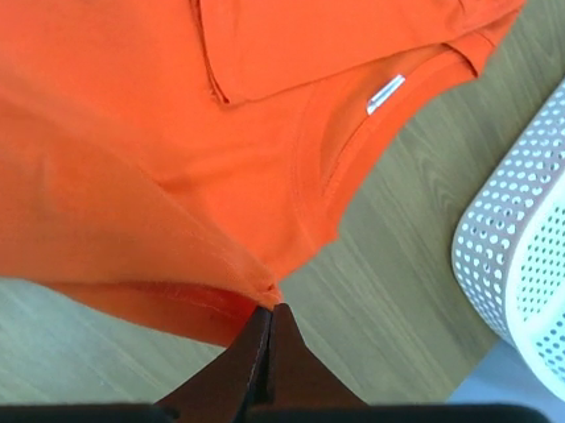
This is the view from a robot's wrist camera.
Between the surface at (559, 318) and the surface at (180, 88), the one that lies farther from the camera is the surface at (559, 318).
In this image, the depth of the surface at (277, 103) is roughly 33.5 centimetres.
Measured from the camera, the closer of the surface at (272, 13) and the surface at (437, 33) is the surface at (272, 13).
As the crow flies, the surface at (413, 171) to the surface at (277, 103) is 13.7 centimetres.
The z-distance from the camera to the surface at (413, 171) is 41.3 centimetres.
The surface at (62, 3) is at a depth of 27.0 centimetres.
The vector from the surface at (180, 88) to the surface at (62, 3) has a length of 7.2 centimetres.
